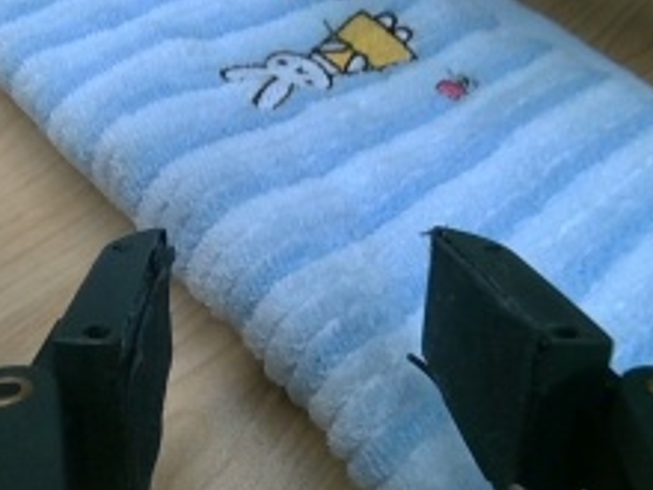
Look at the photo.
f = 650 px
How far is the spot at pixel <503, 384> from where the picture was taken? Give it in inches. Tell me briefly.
The spot at pixel <503, 384> sits about 3.2 inches away.
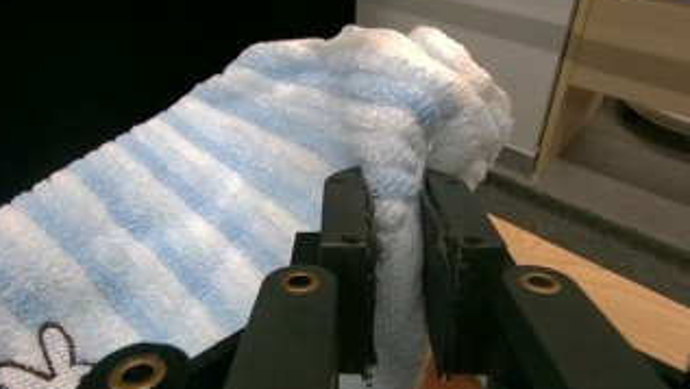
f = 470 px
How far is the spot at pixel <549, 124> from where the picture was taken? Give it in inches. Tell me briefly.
The spot at pixel <549, 124> sits about 53.6 inches away.
